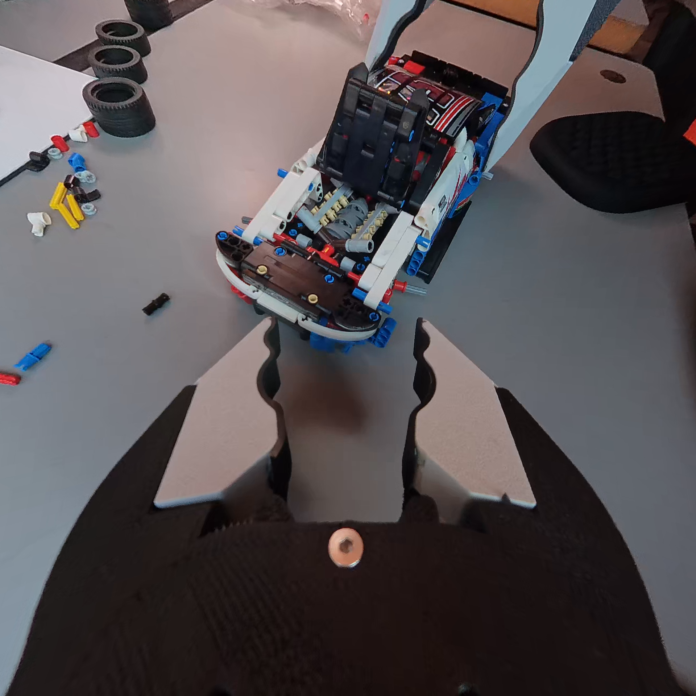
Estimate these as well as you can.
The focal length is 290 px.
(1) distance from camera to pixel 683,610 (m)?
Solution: 0.141 meters
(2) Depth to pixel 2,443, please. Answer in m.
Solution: 0.138 meters
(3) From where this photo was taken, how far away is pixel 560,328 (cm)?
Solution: 20.7 centimeters
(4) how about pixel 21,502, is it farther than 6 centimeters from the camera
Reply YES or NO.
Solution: YES
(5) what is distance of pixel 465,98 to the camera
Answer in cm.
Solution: 19.3 centimeters
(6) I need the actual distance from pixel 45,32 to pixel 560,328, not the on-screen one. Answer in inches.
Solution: 21.6 inches
